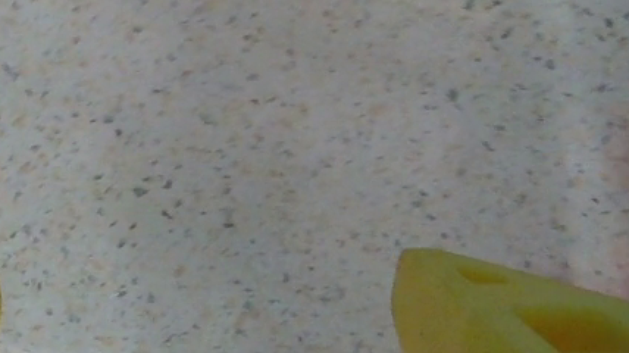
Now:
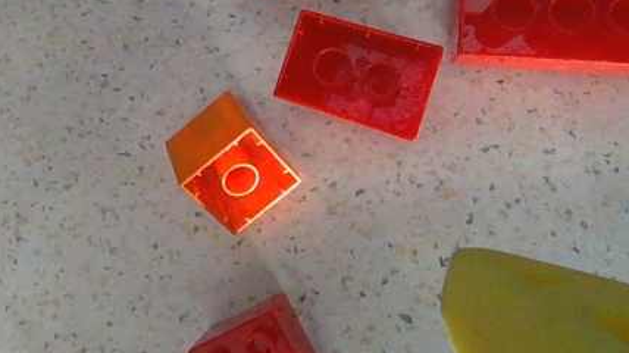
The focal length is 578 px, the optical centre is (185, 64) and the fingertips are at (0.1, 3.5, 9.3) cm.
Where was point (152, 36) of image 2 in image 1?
[497, 176]
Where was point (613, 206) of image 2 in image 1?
out of view
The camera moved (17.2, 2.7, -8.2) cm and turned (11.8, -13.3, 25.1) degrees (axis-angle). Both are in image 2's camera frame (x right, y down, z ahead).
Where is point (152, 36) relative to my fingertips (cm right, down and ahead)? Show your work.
In image 1: (497, 176)
Lens distortion: small
Corrected for the turn = (497, 176) rotated by (-11.8, 13.3, -25.1) degrees = (768, 121)
Shift in x = 768 - 152 = 616 px
Pixels from centre = 768 - 185 = 583 px
Depth = (focal length × move right - pixels from centre × move ahead) / shift = (578 × 17.2 - 583 × (-8.2)) / 616 = (9941.6 - (-4780.6)) / 616 = 14722.2 / 616 = 23.9 cm
Right of the camera = (x - centre x) × depth / focal length = (152 - 185) × 23.9 / 578 = -1.4 cm
Down from the camera = (y - centre y) × depth / focal length = (36 - 64) × 23.9 / 578 = -1.2 cm
From the fingertips = (right, down, depth) - fingertips = (-1.4, -1.2, 23.9) - (0.1, 3.5, 9.3) = (-1.5, -4.7, 14.6) cm
If I closed now, would that point be between the fingertips? no
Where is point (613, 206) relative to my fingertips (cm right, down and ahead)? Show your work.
In image 1: out of view, so can't triangulate
Depth by eye ≈ 18.2 cm
Right of the camera ≈ 13.7 cm
Down from the camera ≈ 4.5 cm
From the fingertips = (right, down, depth) - fingertips = (13.7, 4.5, 18.2) - (0.1, 3.5, 9.3) = (13.6, 1.0, 8.9) cm
If I closed now, would that point be between the fingertips? no
